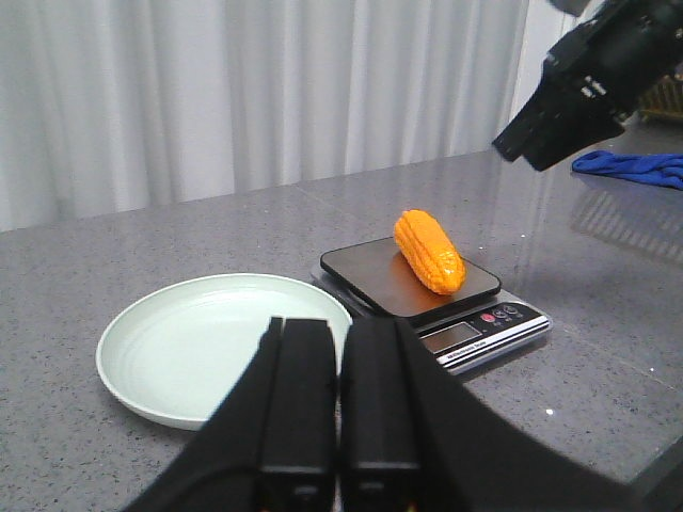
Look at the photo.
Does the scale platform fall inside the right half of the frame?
Yes.

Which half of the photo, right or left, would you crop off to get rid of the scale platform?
Right.

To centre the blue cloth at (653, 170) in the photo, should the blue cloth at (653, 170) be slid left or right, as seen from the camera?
Left.

